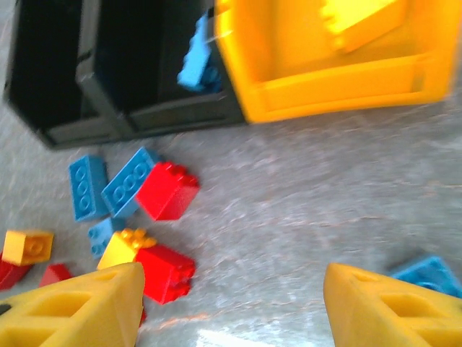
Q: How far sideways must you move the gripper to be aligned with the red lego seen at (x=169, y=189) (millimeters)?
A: left by 53
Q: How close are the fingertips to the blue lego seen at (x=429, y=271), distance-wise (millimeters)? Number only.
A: 125
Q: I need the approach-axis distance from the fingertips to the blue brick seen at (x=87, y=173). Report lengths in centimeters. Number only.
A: 19
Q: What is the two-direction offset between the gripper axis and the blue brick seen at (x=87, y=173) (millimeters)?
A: left by 153, down by 58
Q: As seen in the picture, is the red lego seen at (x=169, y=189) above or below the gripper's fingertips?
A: Above
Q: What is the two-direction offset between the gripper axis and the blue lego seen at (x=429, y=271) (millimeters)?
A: right by 107, down by 45
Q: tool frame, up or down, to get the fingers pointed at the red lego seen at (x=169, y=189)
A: down
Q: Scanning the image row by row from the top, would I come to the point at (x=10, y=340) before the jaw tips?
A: No
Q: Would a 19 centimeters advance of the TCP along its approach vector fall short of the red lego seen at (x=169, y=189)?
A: No
